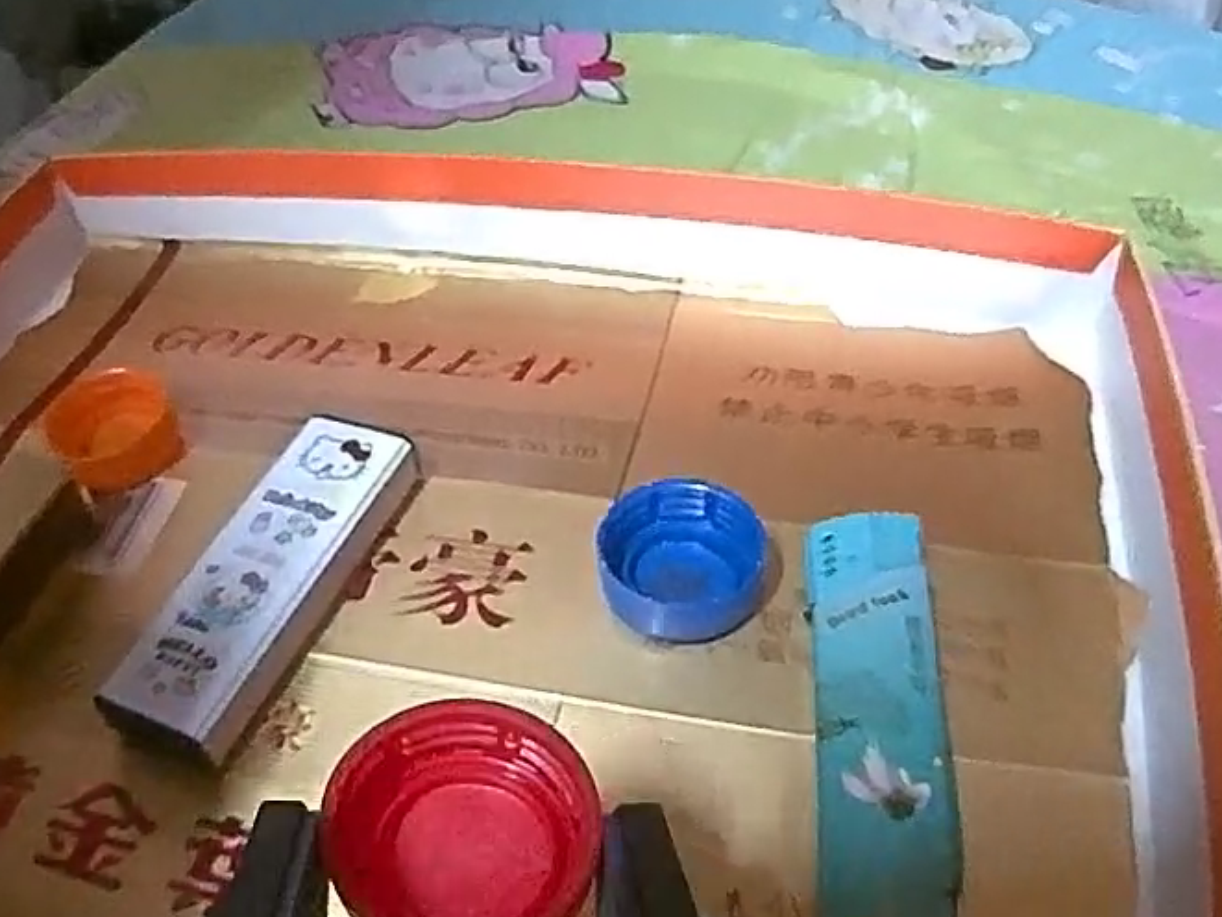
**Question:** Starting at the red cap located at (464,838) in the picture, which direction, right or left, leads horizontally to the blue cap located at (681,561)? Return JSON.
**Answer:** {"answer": "right"}

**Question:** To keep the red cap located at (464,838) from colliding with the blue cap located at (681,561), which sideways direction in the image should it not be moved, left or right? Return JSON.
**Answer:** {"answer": "right"}

